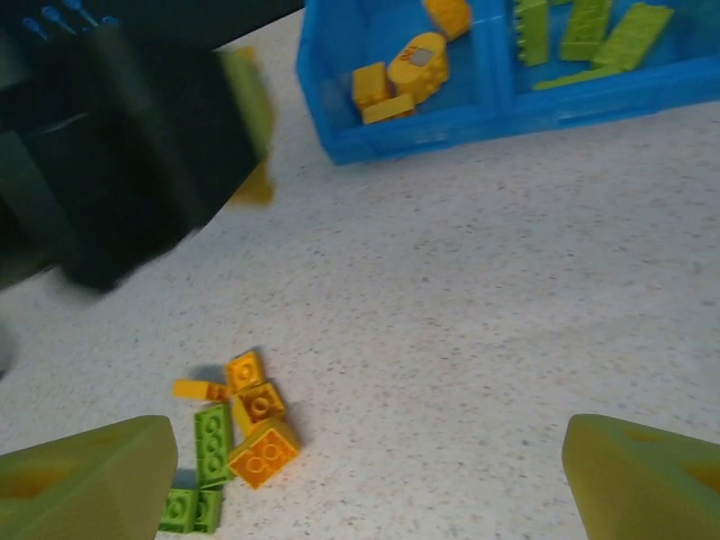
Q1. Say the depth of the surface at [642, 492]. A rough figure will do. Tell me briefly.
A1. Looking through the camera, the surface at [642, 492] is about 3 inches away.

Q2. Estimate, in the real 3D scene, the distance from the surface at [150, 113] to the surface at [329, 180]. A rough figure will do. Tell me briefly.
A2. As the crow flies, the surface at [150, 113] to the surface at [329, 180] is 13 inches.

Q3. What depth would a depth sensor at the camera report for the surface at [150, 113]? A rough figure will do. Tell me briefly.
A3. The surface at [150, 113] has a depth from the camera of 5 inches.

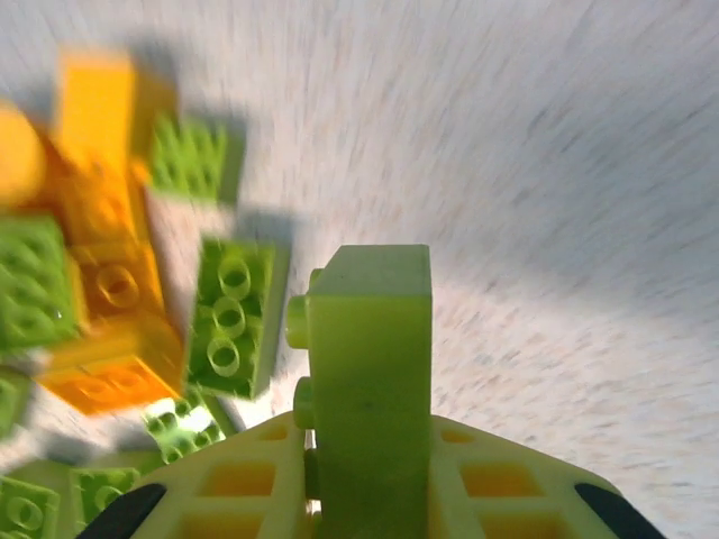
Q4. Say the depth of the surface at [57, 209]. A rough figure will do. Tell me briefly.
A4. Looking through the camera, the surface at [57, 209] is about 8 inches away.

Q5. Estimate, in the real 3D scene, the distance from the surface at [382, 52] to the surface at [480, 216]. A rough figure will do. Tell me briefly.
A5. As the crow flies, the surface at [382, 52] to the surface at [480, 216] is 3 inches.

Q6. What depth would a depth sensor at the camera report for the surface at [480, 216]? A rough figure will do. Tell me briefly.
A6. The surface at [480, 216] has a depth from the camera of 7 inches.

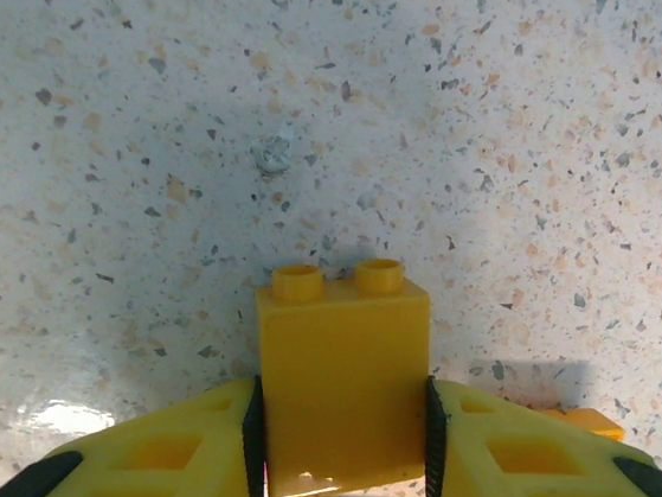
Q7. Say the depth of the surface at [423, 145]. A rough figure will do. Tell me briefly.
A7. Looking through the camera, the surface at [423, 145] is about 4 inches away.

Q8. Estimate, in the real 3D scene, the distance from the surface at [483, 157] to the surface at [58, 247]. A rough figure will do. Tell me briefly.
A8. As the crow flies, the surface at [483, 157] to the surface at [58, 247] is 3 inches.

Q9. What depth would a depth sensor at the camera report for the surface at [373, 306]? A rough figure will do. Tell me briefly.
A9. The surface at [373, 306] has a depth from the camera of 3 inches.

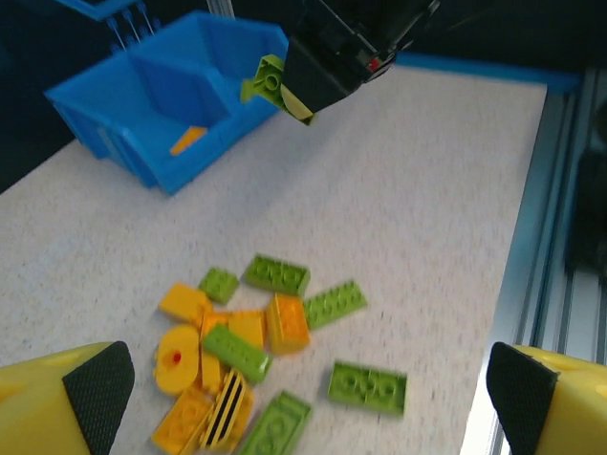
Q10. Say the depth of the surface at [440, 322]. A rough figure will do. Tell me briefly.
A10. Looking through the camera, the surface at [440, 322] is about 14 inches away.

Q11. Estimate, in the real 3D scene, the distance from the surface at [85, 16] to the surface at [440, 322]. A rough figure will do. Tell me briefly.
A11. As the crow flies, the surface at [85, 16] to the surface at [440, 322] is 28 inches.

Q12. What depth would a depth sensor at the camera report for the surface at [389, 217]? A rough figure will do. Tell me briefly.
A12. The surface at [389, 217] has a depth from the camera of 18 inches.

